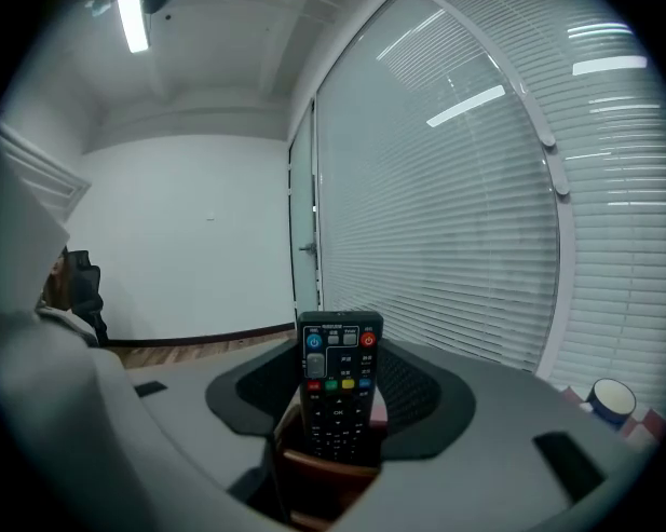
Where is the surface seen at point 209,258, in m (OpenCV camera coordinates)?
(-1.370, -0.079, 1.579)

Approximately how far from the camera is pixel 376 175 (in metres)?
0.575

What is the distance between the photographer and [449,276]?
0.370 meters

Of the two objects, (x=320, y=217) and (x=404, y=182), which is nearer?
(x=404, y=182)

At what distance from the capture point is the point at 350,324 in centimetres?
9.1

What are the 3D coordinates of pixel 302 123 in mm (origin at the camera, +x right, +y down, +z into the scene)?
(-308, -1406, 1293)

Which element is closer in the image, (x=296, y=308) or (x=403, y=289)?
(x=403, y=289)

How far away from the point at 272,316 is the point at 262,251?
805mm

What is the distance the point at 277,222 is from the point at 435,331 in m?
1.891

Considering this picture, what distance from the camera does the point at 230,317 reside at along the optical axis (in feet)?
5.623

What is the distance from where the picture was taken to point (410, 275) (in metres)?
0.484

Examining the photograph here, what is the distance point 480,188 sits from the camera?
0.892 feet

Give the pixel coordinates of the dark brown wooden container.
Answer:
[324,464]

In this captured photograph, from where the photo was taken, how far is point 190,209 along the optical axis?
143.3 cm

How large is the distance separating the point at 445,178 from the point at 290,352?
0.498 m

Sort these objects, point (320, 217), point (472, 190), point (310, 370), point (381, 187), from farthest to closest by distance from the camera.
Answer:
point (320, 217)
point (381, 187)
point (472, 190)
point (310, 370)

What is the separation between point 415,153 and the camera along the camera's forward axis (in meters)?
0.410

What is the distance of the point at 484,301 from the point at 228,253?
6.778 feet
